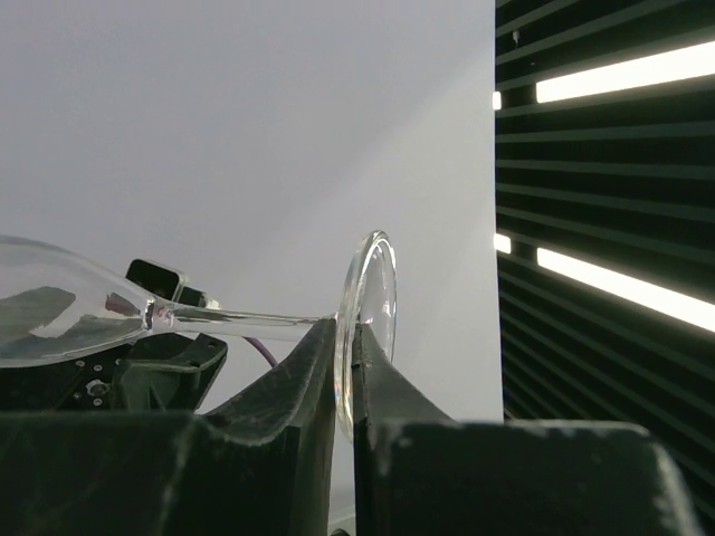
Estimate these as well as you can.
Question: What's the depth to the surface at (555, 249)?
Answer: 262.9 cm

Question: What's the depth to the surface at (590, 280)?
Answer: 233.0 cm

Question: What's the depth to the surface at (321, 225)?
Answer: 76.8 cm

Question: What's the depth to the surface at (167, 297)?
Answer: 37.6 cm

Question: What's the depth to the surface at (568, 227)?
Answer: 250.0 cm

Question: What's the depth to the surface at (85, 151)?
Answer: 65.3 cm

